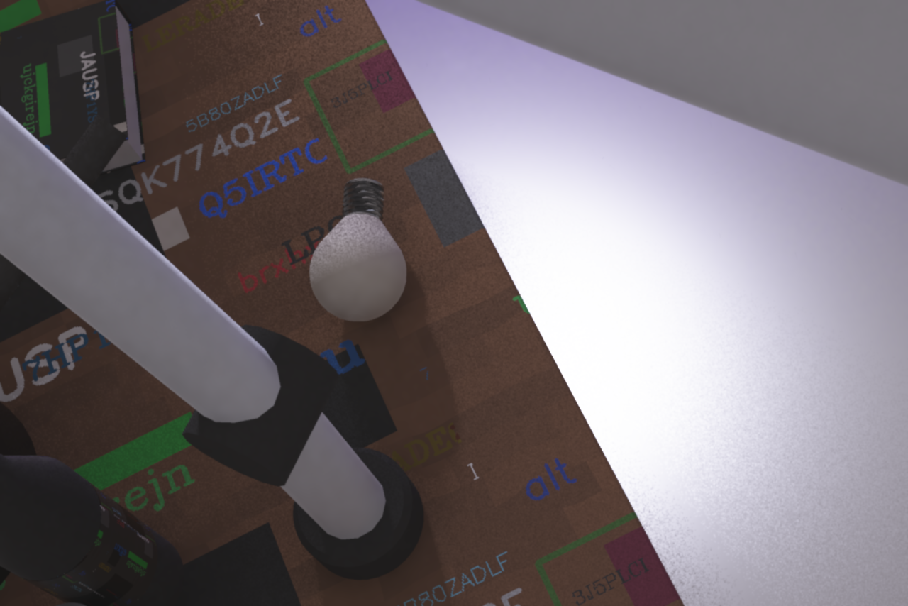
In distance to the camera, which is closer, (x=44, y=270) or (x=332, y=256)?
(x=44, y=270)

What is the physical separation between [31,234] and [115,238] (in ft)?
0.126

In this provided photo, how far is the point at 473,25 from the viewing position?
2.164 metres

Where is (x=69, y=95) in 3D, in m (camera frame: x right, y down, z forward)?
(-0.262, -0.142, 1.021)

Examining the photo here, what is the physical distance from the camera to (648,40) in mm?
256

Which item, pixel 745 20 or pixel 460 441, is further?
pixel 460 441

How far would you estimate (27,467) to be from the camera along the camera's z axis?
2.424 ft

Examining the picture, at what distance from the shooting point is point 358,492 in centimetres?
79.2

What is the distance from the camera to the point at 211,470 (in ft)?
2.976

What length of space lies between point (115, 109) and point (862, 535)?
1080 millimetres

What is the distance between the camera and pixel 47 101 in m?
1.022

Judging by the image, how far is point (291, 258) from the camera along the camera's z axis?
37.80 inches

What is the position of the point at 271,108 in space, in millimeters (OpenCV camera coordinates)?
(-124, -132, 1016)

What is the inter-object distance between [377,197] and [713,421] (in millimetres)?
992

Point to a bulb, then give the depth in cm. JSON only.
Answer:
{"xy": [359, 258], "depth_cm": 88.2}

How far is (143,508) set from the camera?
2.973ft

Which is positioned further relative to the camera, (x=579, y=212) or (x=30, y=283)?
(x=579, y=212)

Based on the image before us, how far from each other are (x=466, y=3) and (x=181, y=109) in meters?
0.793
